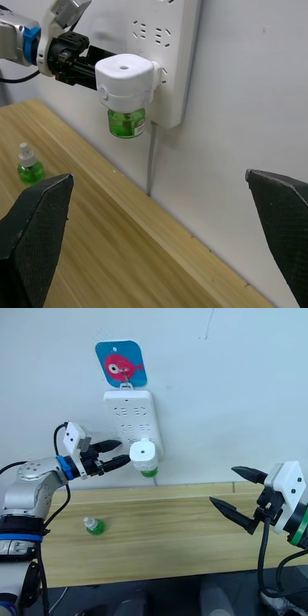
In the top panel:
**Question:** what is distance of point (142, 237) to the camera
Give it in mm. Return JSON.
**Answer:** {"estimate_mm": 385}

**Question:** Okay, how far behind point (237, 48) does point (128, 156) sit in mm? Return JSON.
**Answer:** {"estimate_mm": 231}

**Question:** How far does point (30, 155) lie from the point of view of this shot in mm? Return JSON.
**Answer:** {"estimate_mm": 439}

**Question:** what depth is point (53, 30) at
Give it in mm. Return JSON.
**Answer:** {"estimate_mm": 283}

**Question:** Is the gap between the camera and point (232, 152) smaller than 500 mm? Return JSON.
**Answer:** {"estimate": true}

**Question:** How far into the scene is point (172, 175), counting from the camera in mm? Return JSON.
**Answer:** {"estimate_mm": 413}

